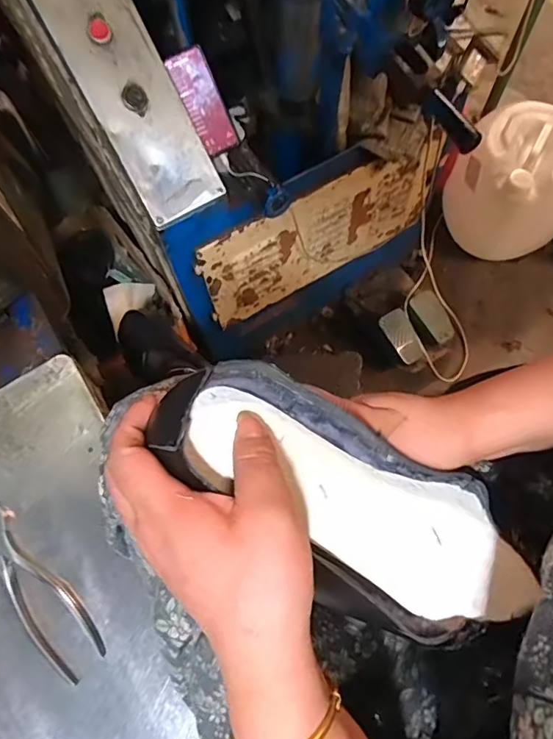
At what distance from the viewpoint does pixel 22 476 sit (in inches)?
19.84

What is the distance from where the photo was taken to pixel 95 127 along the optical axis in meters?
0.736

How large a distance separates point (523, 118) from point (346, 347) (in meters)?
0.737

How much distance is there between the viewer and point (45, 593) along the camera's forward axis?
1.505 ft

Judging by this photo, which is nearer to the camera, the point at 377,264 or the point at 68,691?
the point at 68,691

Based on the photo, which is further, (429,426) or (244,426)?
(429,426)

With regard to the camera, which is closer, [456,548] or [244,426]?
[244,426]

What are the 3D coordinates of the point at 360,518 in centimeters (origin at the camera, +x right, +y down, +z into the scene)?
(4.7, 8.3, 27.3)

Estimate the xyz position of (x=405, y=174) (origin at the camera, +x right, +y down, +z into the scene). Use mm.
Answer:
(268, -403, 1005)

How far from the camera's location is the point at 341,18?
0.603 meters

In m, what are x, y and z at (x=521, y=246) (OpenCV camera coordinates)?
(0.730, -0.365, 1.441)

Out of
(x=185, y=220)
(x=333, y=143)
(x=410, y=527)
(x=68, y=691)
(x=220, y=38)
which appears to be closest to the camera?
(x=410, y=527)

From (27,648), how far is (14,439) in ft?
0.649

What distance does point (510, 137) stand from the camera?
122.8cm

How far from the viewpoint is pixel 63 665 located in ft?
1.435

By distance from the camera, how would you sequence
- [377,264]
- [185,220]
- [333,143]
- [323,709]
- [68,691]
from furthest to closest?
[377,264] > [333,143] > [185,220] > [68,691] > [323,709]

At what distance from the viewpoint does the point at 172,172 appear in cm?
75.5

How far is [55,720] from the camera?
422 mm

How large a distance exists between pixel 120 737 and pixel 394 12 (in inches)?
30.02

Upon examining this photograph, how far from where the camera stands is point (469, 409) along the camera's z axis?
299 mm

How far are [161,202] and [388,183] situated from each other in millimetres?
486

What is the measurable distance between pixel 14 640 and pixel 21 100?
182.0 centimetres

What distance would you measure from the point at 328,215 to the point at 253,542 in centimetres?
84.4
